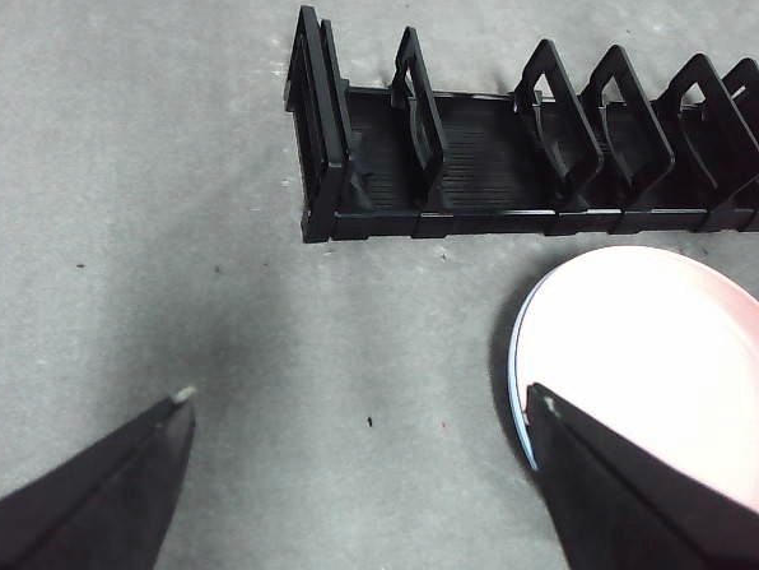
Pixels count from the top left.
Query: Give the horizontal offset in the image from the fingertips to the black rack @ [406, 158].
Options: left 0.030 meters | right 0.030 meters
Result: right 0.030 meters
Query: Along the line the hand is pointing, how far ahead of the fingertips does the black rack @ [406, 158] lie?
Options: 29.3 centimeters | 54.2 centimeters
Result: 29.3 centimeters
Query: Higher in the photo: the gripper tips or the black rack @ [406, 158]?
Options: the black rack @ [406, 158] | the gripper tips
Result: the black rack @ [406, 158]
